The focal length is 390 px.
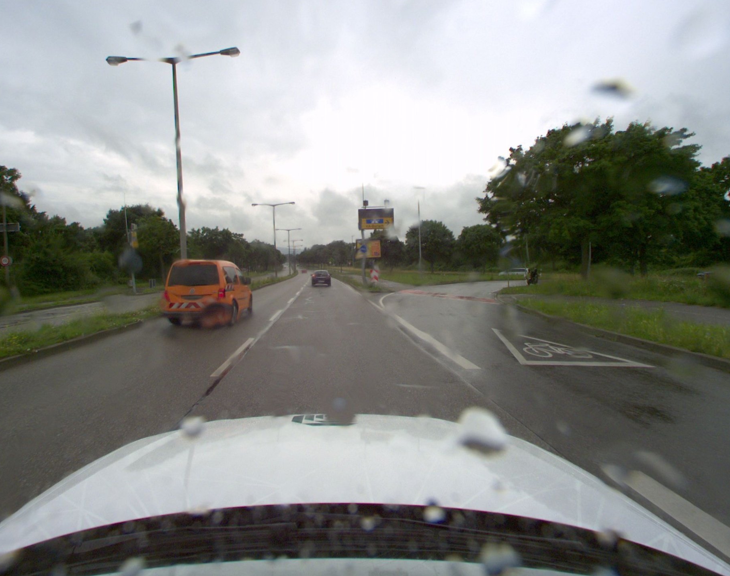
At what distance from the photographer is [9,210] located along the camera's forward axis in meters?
26.2

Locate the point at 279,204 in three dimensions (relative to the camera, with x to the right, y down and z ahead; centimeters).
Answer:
(-1145, -1080, 4967)

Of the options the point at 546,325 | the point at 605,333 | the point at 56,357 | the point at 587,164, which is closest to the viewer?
the point at 56,357

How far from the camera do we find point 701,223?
28.8 meters

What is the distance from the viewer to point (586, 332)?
33.5 ft

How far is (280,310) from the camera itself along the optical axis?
47.3 ft

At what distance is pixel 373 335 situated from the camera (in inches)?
354

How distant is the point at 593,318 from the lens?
1104 centimetres

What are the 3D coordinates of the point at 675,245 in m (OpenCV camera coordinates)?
(24.14, -3.40, 33.94)

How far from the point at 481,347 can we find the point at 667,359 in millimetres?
2854

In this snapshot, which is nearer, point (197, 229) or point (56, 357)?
point (56, 357)

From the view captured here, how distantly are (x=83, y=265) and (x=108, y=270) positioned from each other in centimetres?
898

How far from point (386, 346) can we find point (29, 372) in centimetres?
594

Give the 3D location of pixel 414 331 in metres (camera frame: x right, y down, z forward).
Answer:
(1.11, 1.01, 9.59)

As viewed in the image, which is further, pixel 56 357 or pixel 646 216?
pixel 646 216

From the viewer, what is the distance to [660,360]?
7100 mm

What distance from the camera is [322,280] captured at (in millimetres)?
32837

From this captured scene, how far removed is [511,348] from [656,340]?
9.10 feet

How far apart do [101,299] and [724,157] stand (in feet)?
182

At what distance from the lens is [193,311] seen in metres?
8.58

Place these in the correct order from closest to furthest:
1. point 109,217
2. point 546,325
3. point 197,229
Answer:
point 546,325, point 109,217, point 197,229

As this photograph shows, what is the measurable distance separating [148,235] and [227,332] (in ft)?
174

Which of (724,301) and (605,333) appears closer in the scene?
(605,333)
